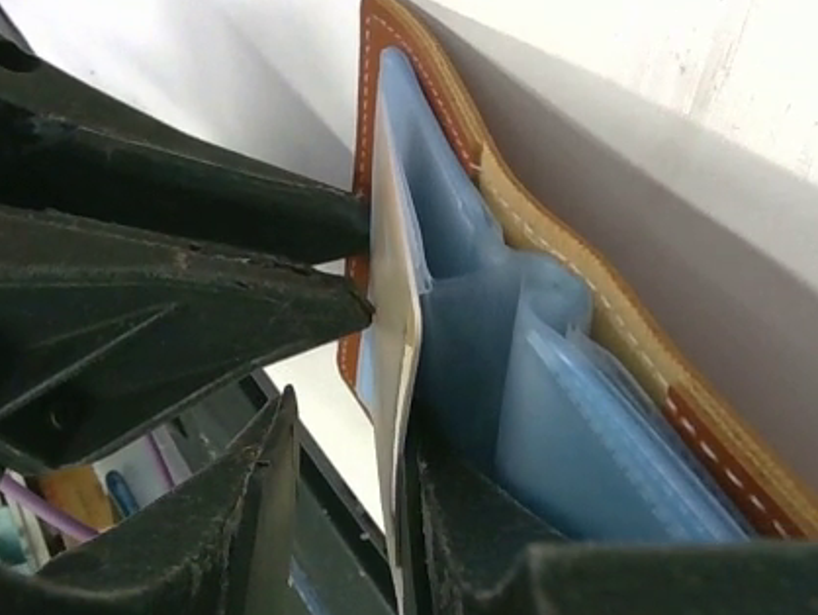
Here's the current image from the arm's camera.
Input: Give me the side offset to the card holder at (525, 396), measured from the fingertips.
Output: Right 0.025 m
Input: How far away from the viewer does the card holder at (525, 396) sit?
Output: 0.100 m
